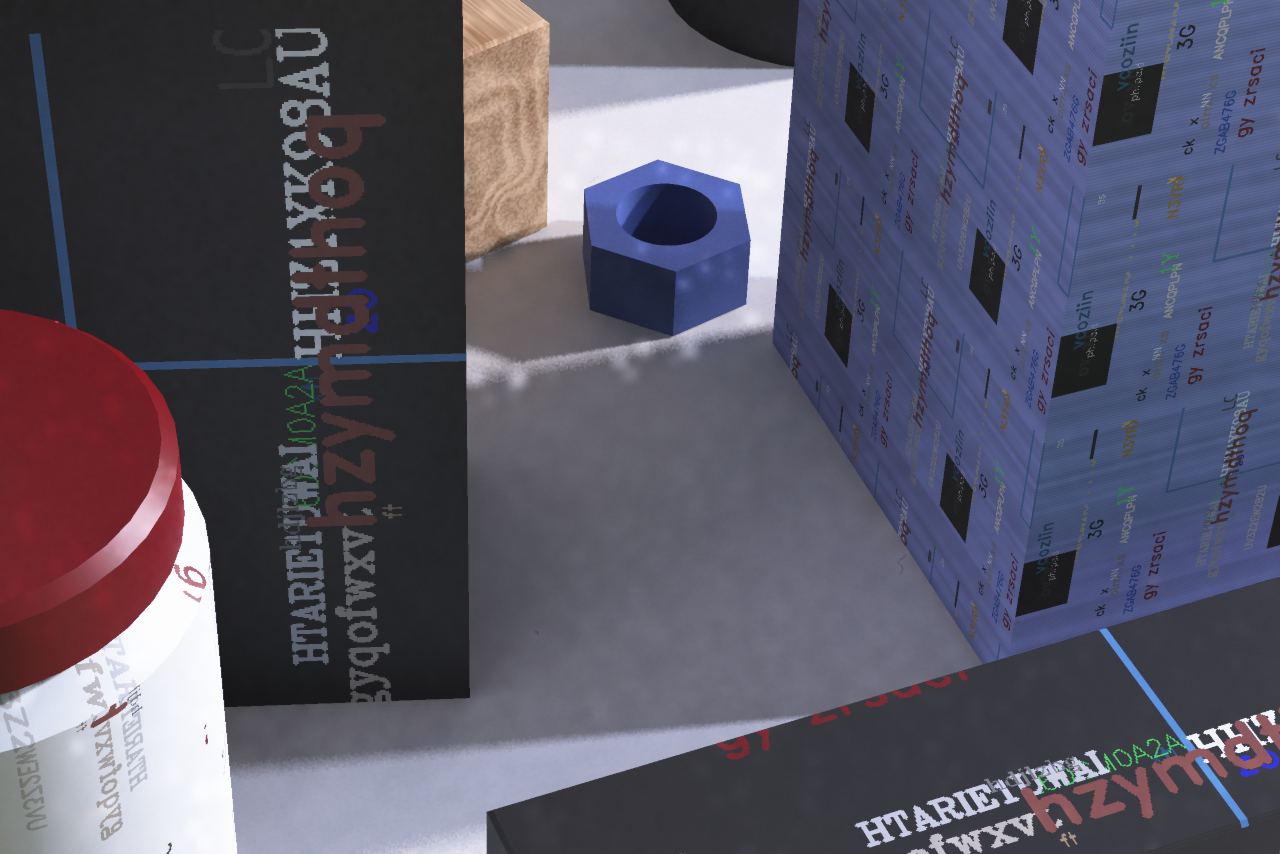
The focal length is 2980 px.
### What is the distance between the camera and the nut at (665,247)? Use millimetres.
about 594 mm

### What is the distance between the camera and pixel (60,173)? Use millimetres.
about 441 mm

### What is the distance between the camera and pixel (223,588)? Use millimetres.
about 501 mm

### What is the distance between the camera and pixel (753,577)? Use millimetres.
about 550 mm

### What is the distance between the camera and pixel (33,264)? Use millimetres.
about 452 mm

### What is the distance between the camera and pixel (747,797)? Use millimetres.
about 459 mm

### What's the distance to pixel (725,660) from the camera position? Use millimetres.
about 534 mm

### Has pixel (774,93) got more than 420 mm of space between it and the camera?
yep

